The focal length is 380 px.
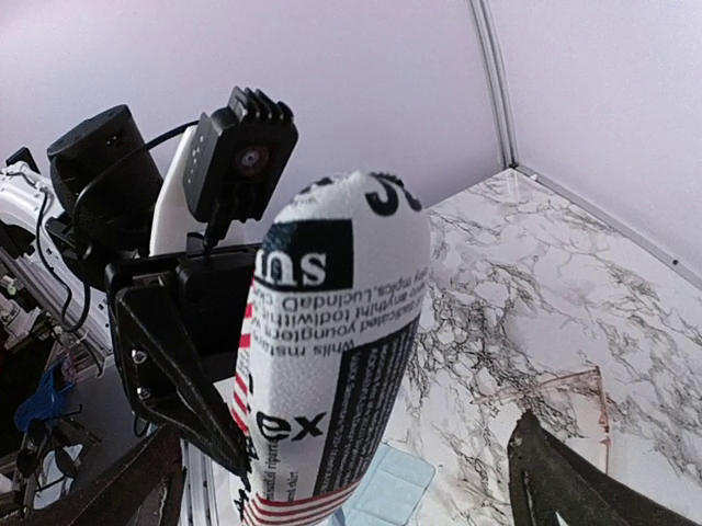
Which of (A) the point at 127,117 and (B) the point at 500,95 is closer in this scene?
(A) the point at 127,117

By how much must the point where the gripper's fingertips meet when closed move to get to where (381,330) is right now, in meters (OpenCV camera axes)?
(0.009, -0.034, 0.002)

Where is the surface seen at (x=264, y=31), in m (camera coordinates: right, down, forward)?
(-0.126, -0.374, 0.532)

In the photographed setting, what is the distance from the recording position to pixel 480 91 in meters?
0.702

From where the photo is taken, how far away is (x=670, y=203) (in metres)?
0.400

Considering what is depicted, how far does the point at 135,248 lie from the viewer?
20.9cm

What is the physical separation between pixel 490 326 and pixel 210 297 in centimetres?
40.4

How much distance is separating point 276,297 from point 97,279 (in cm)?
23.8

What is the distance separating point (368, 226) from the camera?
0.087 metres

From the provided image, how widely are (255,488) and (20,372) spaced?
5.797 feet

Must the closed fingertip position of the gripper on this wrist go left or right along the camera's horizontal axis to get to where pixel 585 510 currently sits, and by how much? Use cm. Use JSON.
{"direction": "right", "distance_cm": 4.9}

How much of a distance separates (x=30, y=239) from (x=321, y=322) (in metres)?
0.472

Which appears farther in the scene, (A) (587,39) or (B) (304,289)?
(A) (587,39)

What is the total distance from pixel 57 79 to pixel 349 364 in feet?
2.240

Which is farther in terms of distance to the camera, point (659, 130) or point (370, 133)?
point (370, 133)

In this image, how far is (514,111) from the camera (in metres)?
0.685

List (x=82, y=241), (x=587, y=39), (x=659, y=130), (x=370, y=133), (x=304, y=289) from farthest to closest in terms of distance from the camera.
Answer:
1. (x=370, y=133)
2. (x=587, y=39)
3. (x=659, y=130)
4. (x=82, y=241)
5. (x=304, y=289)

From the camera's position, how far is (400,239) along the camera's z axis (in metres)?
0.093

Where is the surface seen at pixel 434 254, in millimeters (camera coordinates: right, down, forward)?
(155, -9, 619)

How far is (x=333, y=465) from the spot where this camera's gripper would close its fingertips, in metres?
0.021

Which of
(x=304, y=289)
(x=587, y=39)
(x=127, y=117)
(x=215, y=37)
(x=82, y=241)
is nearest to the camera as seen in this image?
(x=304, y=289)

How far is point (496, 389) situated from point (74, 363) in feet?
2.972

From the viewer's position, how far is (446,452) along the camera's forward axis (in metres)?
0.366

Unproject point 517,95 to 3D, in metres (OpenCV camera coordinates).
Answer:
(0.350, -0.328, 0.653)

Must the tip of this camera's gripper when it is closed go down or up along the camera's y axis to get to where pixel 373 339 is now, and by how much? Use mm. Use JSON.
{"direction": "up", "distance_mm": 32}

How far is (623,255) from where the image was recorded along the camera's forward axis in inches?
18.09

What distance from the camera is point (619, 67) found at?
0.384 m
